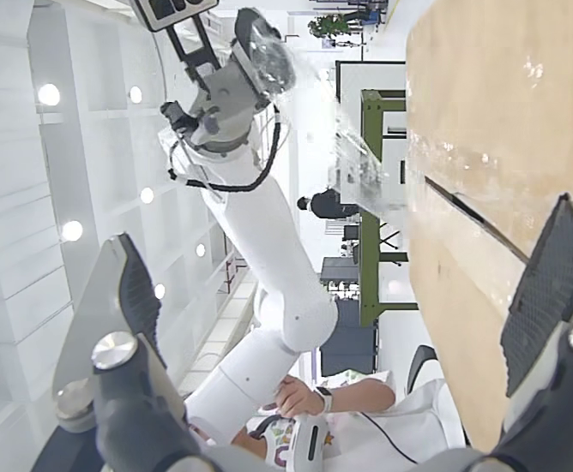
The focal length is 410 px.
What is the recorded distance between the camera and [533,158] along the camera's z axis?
106 millimetres

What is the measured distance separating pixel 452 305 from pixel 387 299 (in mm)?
1112

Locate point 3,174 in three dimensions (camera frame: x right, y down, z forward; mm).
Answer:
(-2843, -635, 4522)

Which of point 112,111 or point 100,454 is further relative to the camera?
point 112,111

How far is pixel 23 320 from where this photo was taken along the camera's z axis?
481.9 cm

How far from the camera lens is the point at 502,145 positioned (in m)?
0.129

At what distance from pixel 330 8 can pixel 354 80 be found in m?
4.983

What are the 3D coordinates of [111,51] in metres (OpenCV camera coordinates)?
(-2.323, -2.437, 5.618)

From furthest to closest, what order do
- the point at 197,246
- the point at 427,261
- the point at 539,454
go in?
the point at 197,246 > the point at 427,261 > the point at 539,454

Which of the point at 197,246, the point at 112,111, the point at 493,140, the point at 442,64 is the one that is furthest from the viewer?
the point at 197,246

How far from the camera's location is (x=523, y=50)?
4.19 inches

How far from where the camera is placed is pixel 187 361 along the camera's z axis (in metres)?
6.797

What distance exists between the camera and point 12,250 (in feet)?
15.300

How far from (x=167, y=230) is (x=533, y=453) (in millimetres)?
6939

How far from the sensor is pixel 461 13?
0.546 feet

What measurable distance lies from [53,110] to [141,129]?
4.298 ft

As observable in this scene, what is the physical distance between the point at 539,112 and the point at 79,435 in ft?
0.416

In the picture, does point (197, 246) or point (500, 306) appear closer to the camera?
point (500, 306)

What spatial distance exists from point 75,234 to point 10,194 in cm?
89.4

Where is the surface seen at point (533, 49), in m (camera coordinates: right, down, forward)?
(0.067, -0.052, 0.099)

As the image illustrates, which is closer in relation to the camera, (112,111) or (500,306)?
(500,306)

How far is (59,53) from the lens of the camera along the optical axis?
4.862 metres

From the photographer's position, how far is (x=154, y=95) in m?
6.457
